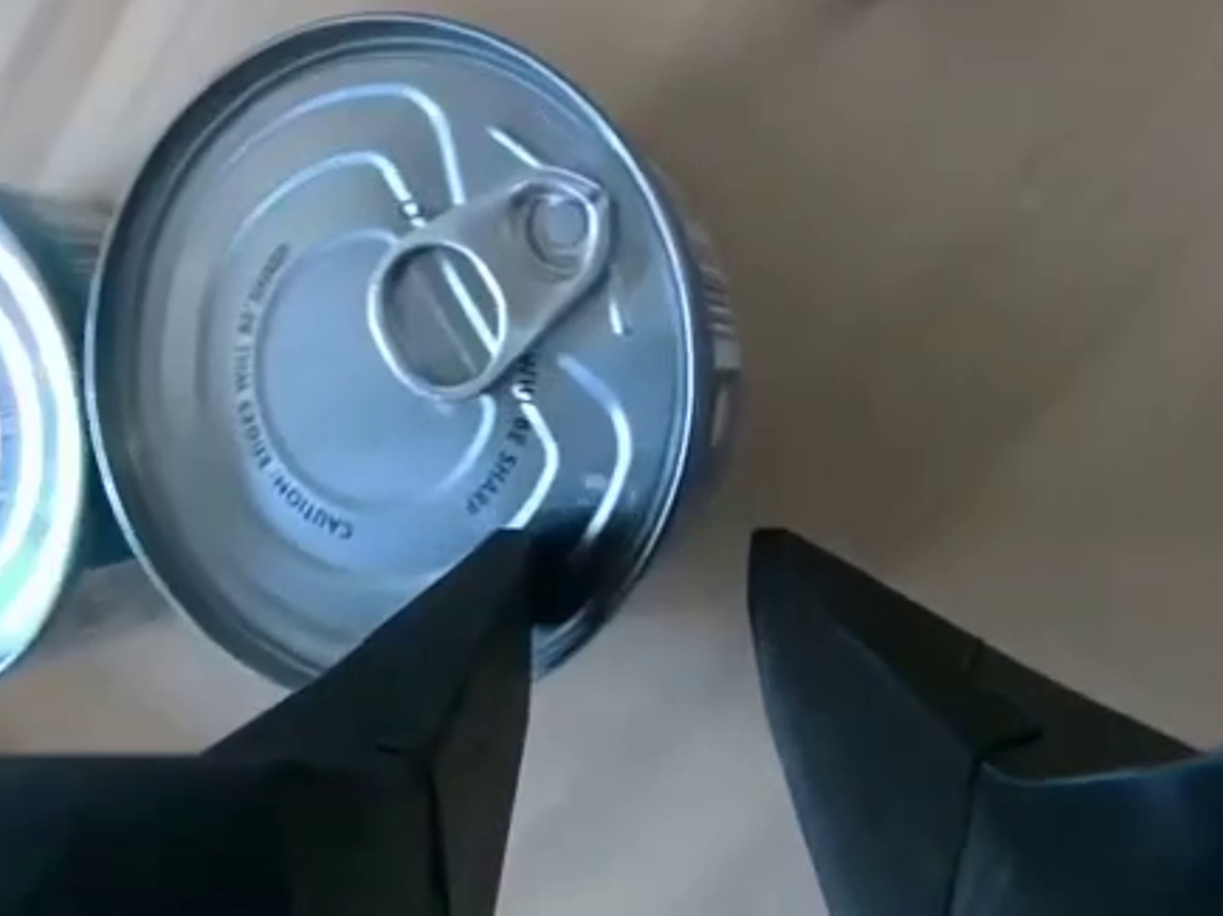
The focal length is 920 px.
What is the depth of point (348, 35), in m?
0.103
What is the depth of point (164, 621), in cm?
16.1
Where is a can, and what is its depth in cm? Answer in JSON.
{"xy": [415, 339], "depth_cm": 10.3}
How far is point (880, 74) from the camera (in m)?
0.113
